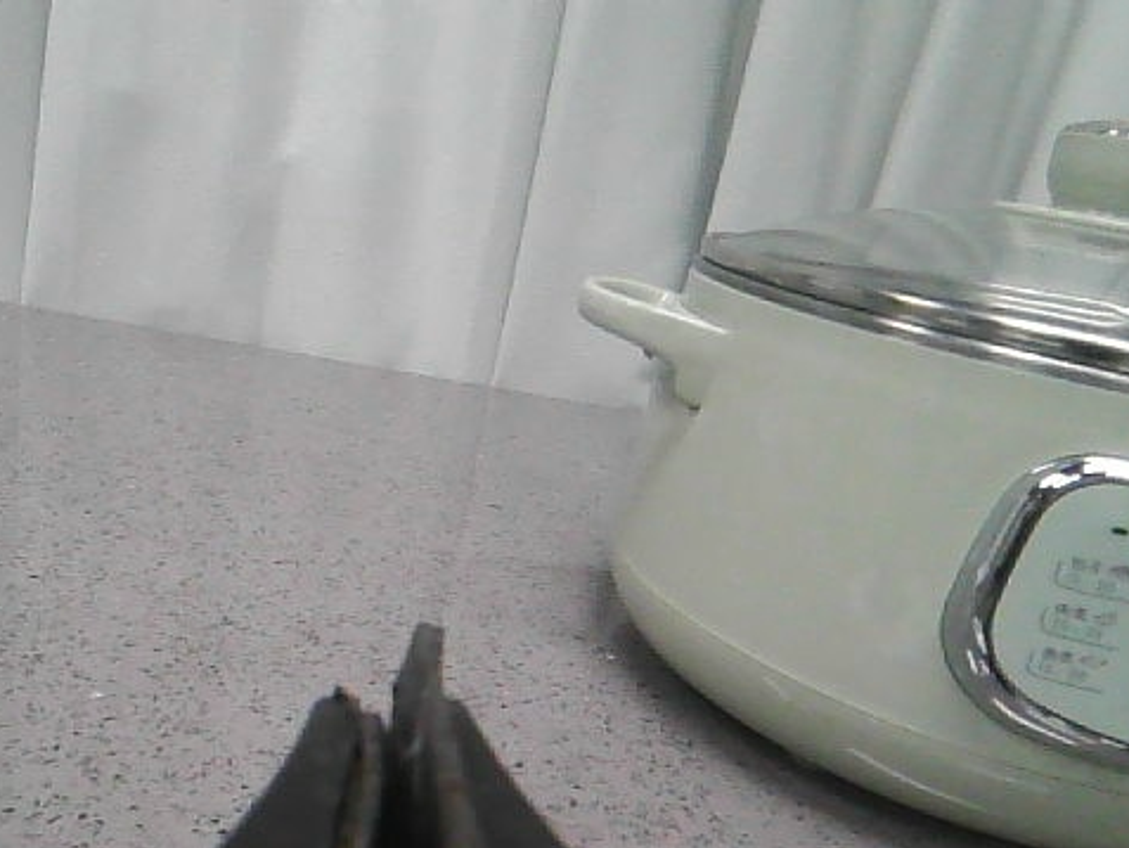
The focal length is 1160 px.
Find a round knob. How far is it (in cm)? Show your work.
Location: (1104, 171)
Opposite edges: (1101, 121), (1101, 214)
Apparent size = 214 - 121 = 93 px
Physical size ≈ 2.7 cm
Depth = focal length · physical size / apparent size = 1160 · 2.7 / 93 = 33.7 cm
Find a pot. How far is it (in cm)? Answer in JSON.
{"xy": [876, 590], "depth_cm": 30.3}
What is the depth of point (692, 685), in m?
0.367
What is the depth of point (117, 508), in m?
0.457
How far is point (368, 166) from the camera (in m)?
0.749
